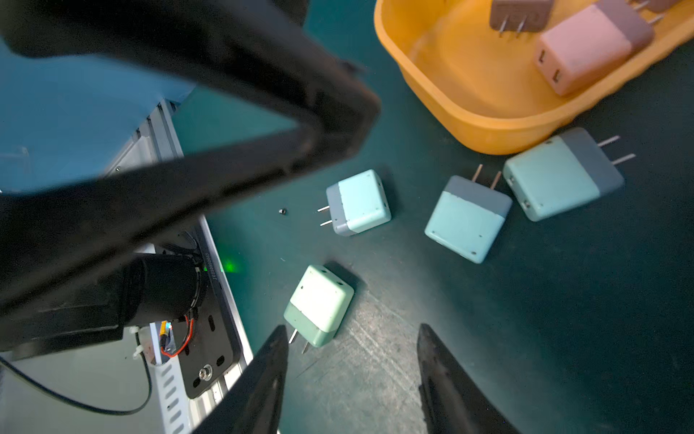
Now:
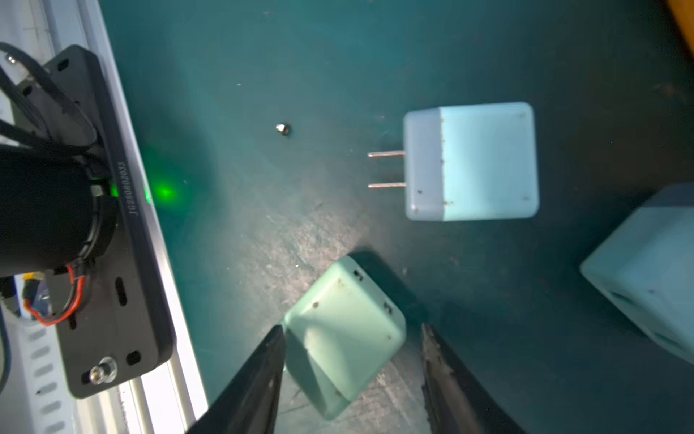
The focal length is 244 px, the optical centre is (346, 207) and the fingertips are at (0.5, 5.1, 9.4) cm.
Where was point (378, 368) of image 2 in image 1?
[343, 317]
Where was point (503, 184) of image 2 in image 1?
[367, 205]
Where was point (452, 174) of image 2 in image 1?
[347, 207]
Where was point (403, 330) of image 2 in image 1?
[351, 293]
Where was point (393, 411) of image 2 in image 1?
[361, 350]
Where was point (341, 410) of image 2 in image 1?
[326, 341]
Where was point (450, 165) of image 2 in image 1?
[345, 204]
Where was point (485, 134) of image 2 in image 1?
[357, 187]
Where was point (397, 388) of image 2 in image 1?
[360, 334]
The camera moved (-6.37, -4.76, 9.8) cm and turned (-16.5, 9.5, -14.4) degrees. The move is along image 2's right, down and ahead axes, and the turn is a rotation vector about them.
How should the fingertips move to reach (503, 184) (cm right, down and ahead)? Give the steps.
In image 1: (367, 205)
Lens distortion: small
Without the rotation = (367, 205) rotated by (16.5, -9.5, 14.4) degrees = (336, 134)
Parallax in x = 336 − 503 = -167 px
Pixels from centre = 336 − 346 = -10 px
Depth = (focal length × move right − pixels from centre × move ahead) / parallax = (244 × (-6.37) − (-10) × 9.8) / (-167) = (-1554.28 − (-98)) / (-167) = -1456.28 / (-167) = 8.7 cm
Right of the camera = (x − centre x) × depth / focal length = (503 − 346) × 8.7 / 244 = 5.6 cm
Down from the camera = (y − centre y) × depth / focal length = (184 − 207) × 8.7 / 244 = -0.8 cm
Offset = (right, down, depth) − fingertips = (5.6, -0.8, 8.7) − (0.5, 5.1, 9.4) = (5.1, -5.9, -0.7) cm
Would the fingertips close on that exact spot? no
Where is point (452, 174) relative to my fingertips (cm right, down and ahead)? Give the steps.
In image 1: (347, 207)
Lens distortion: small
Without the rotation = (347, 207) rotated by (16.5, -9.5, 14.4) degrees = (315, 130)
Parallax in x = 315 − 452 = -137 px
Pixels from centre = 315 − 346 = -31 px
Depth = (focal length × move right − pixels from centre × move ahead) / parallax = (244 × (-6.37) − (-31) × 9.8) / (-137) = (-1554.28 − (-303.8)) / (-137) = -1250.48 / (-137) = 9.1 cm
Right of the camera = (x − centre x) × depth / focal length = (452 − 346) × 9.1 / 244 = 4.0 cm
Down from the camera = (y − centre y) × depth / focal length = (174 − 207) × 9.1 / 244 = -1.2 cm
Offset = (right, down, depth) − fingertips = (4.0, -1.2, 9.1) − (0.5, 5.1, 9.4) = (3.5, -6.3, -0.3) cm
Would the fingertips close on that exact spot? no
